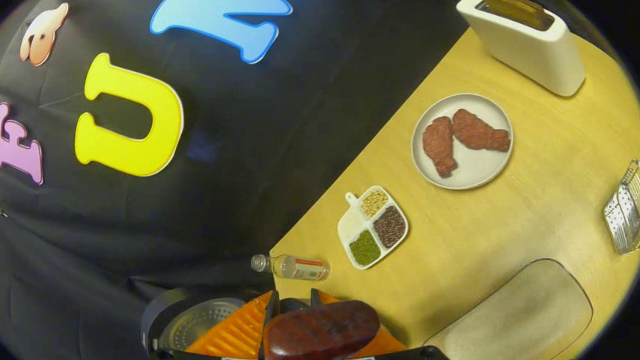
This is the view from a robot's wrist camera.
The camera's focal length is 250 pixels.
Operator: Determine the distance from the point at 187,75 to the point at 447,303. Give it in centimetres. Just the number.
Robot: 71.6
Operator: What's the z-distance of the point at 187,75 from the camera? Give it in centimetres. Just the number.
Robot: 42.6
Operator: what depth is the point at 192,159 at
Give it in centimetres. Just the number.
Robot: 55.3
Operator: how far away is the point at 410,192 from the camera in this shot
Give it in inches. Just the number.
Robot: 18.2
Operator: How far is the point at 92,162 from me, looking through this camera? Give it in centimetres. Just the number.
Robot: 45.9
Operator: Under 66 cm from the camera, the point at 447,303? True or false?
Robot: True
